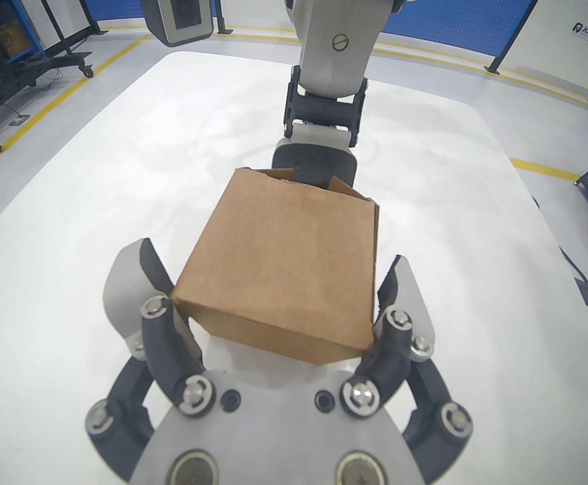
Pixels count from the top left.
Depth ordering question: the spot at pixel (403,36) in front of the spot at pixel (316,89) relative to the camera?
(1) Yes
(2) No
2
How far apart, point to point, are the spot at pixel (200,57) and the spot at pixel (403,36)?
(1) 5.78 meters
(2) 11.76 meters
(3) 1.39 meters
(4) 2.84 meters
4
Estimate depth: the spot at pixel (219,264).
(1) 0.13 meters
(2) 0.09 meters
2
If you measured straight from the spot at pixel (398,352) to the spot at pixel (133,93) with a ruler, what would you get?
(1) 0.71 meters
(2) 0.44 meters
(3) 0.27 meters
2
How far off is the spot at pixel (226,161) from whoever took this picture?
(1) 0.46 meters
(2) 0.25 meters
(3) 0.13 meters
2
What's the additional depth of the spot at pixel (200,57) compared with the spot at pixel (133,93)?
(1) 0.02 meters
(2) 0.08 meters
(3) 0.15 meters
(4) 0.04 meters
2
